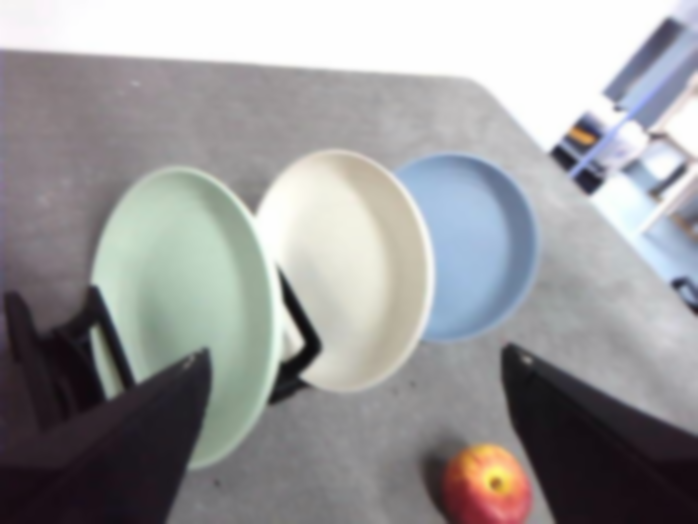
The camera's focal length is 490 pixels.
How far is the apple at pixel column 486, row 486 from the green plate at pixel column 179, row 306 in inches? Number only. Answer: 11.3
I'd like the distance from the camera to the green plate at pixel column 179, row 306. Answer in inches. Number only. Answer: 14.4
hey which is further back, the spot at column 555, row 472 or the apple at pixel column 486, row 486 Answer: apple at pixel column 486, row 486
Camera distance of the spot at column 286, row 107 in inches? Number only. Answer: 28.6
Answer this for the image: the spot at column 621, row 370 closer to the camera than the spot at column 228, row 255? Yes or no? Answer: no
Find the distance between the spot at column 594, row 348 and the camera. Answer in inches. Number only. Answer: 26.9
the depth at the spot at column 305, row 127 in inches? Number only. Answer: 28.2
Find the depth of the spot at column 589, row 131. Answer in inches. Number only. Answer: 69.6
